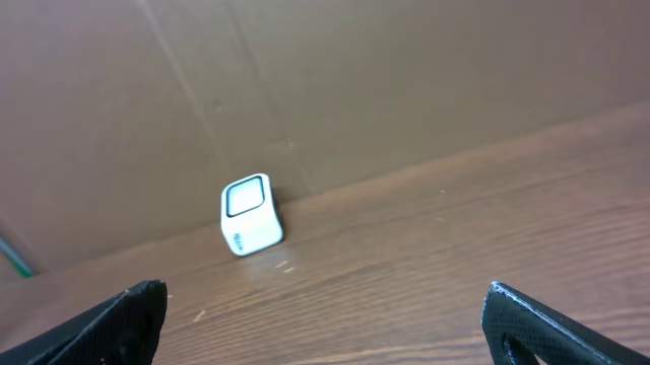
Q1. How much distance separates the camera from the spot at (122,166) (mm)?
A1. 705

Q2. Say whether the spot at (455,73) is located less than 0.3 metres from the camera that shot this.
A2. No

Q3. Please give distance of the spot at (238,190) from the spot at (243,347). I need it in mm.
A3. 289

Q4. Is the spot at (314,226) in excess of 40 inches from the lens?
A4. No

